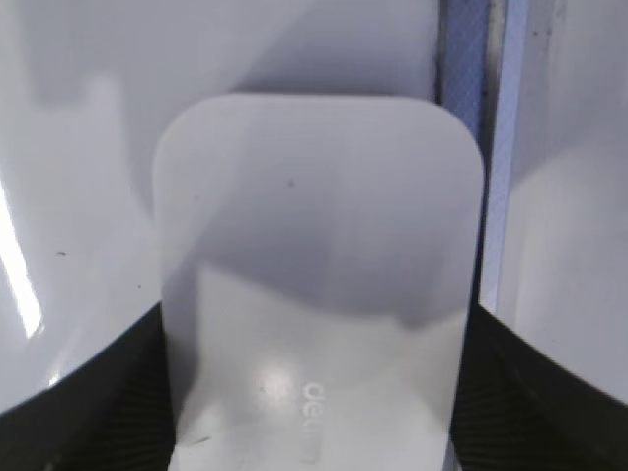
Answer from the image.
- Tell me the distance between the camera and the eraser located at (316, 274). No need to be exact.
- Roughly 10 centimetres.
- How far is the surface at (151, 426) located from the surface at (345, 290)? No need to be exact.
- Roughly 4 centimetres.
- Depth of the surface at (345, 290) from the viewer? No need to be exact.
- Roughly 10 centimetres.
- What's the camera depth reading for the surface at (65, 265)? No need to be exact.
- Roughly 13 centimetres.
- Guess how far the surface at (493, 305) is from the lens. No need to be exact.
- Roughly 14 centimetres.
